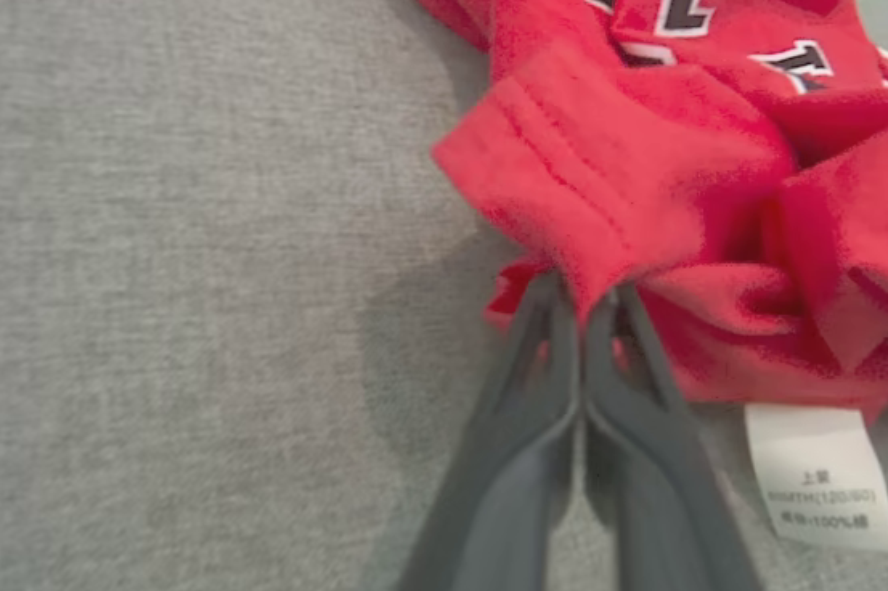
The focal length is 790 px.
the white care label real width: 0.025 metres
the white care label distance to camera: 0.161 metres
